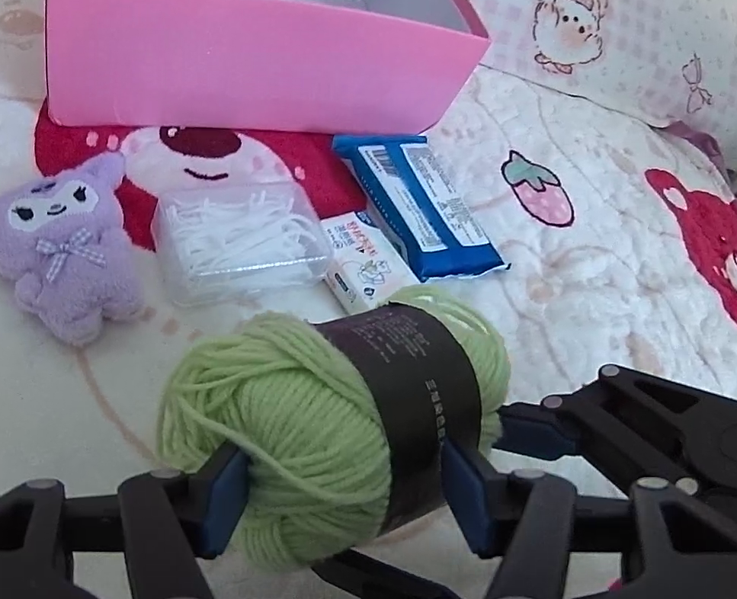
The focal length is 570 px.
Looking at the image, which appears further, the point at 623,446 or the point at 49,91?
the point at 49,91

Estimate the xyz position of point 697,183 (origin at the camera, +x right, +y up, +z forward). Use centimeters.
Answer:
(39.5, 14.1, 59.2)

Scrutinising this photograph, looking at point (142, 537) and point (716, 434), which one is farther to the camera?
point (716, 434)

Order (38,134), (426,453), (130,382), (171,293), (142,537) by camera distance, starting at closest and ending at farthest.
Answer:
(142,537) → (426,453) → (130,382) → (171,293) → (38,134)

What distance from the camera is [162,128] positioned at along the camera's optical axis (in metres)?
0.350

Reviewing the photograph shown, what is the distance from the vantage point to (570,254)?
430mm

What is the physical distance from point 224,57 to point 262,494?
10.58 inches

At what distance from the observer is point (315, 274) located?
31.5 cm

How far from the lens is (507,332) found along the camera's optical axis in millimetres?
359

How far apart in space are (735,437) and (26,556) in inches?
7.47

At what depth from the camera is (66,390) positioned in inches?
9.20

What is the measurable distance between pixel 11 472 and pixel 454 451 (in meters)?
0.190

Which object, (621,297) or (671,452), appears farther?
(621,297)

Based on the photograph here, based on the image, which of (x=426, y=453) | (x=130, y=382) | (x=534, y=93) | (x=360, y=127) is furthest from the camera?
(x=534, y=93)

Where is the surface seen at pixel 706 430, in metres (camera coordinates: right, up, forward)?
(0.111, -0.042, 0.159)

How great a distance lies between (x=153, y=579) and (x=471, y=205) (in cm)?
38.2

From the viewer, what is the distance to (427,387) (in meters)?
0.155

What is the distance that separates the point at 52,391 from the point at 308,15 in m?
0.244

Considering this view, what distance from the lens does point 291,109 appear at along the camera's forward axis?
14.51 inches

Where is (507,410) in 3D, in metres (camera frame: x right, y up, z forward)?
(0.049, -0.039, 0.195)

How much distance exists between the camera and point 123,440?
0.760ft

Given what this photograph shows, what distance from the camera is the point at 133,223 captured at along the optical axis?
301 millimetres

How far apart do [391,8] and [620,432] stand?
436 mm
